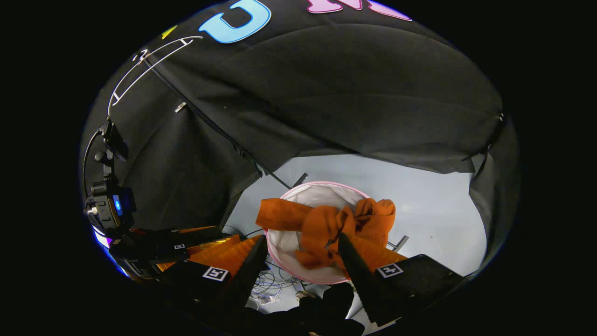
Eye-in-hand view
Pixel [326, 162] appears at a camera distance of ninety-nine centimetres.
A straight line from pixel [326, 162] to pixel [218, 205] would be one hundred nine centimetres long.
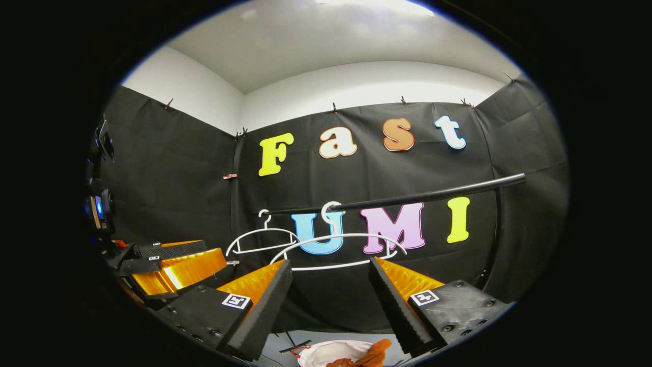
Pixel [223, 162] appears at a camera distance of one hundred centimetres.
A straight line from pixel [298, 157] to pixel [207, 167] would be sixty-five centimetres long.
